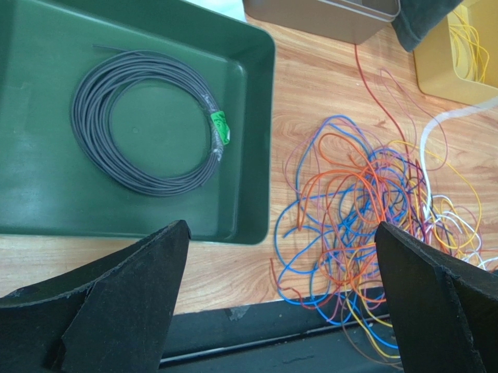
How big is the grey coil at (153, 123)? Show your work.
Real size: about 12.6 cm
Edge pixels: (84, 78), (217, 166)
Apparent size = sqrt((217 - 84)^2 + (166 - 78)^2) = 159 px
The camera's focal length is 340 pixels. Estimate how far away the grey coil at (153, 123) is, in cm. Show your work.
Distance = focal length * real size / apparent size = 340 * 12.6 / 159 = 26.9 cm
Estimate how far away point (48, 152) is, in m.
0.247
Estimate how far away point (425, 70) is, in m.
0.479
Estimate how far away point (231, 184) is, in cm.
31.7
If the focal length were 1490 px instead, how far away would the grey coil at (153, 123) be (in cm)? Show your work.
Distance = focal length * real size / apparent size = 1490 * 12.6 / 159 = 118.1 cm
